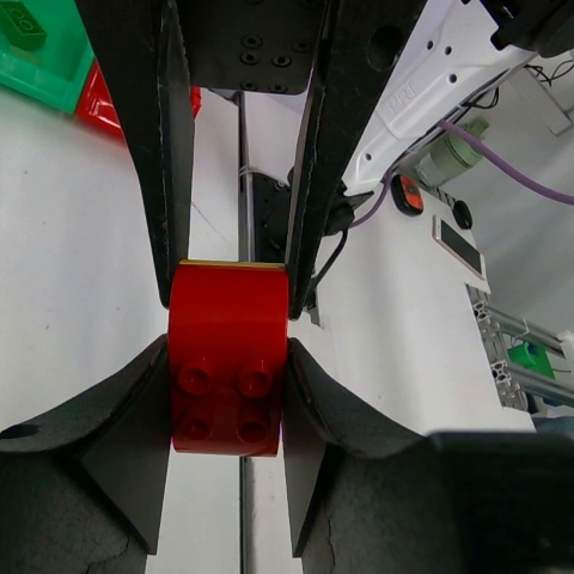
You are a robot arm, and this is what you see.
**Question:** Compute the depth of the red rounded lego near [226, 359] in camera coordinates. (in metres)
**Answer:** I'd say 0.126m.

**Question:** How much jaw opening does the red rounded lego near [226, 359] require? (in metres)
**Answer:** That'd be about 0.031m.

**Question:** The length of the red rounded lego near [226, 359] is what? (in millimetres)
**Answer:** Around 55mm, longest side.

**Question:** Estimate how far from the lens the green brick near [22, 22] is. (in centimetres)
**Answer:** The green brick near [22, 22] sits about 51.1cm away.

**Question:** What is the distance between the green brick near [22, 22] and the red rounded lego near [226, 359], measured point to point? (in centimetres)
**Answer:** 55.4cm

